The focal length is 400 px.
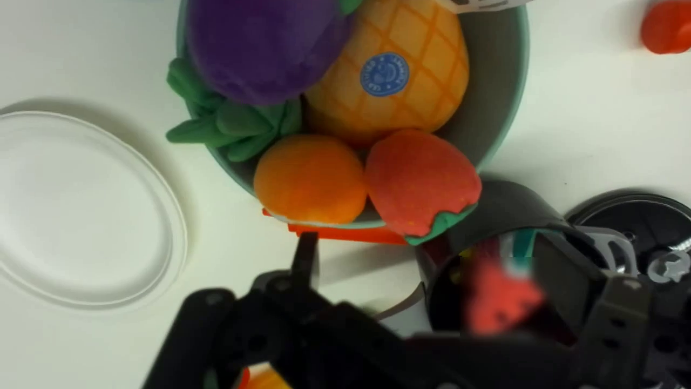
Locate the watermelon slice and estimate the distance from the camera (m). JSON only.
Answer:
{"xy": [501, 295], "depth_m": 0.275}

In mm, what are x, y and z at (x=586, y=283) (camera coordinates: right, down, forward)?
(76, 28, 125)

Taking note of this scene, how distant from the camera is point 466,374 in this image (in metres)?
0.08

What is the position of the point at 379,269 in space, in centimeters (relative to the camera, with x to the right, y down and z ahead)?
(2.8, 6.4, 34.1)

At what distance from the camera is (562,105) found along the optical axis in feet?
0.93

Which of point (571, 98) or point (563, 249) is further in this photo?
point (571, 98)

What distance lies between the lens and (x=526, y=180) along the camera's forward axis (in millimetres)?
306

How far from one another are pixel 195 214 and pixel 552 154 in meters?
0.28

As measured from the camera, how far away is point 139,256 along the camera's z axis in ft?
1.09

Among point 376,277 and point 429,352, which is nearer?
point 429,352

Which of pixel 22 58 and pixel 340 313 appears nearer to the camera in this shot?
pixel 340 313

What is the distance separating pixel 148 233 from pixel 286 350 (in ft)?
0.83

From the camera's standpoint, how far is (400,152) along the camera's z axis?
182 millimetres

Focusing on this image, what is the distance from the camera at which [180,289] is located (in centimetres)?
34.9

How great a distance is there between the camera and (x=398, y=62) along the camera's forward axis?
7.49 inches

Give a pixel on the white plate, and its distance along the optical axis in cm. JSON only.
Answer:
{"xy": [80, 210], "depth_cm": 31.4}

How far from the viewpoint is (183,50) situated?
18.6 cm

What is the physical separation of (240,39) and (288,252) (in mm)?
214

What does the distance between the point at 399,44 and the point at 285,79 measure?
64mm
